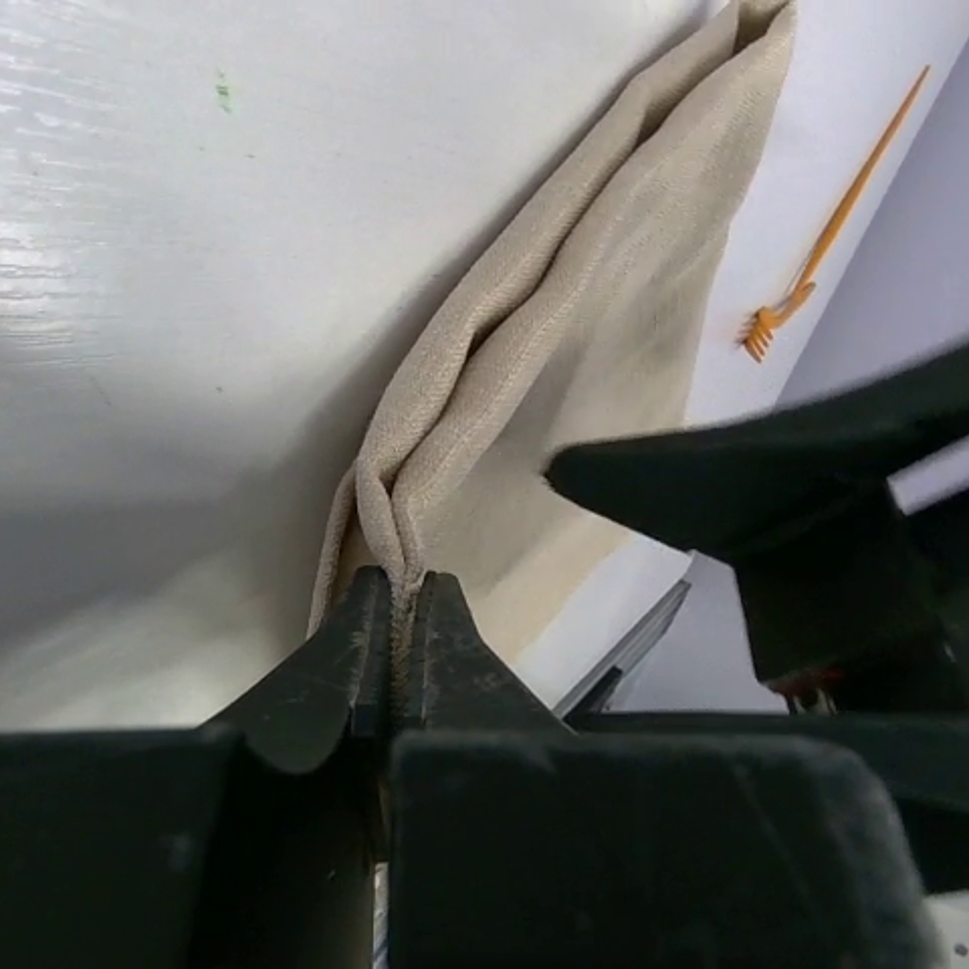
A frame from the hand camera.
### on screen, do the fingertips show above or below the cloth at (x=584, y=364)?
The fingertips appear below the cloth at (x=584, y=364) in the 2D image.

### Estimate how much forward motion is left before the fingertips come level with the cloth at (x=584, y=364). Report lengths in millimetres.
About 96 millimetres.

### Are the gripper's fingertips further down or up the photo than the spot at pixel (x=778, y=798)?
The gripper's fingertips are further up in the photo.

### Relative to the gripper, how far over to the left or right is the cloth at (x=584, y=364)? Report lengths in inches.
That's 2 inches to the right.

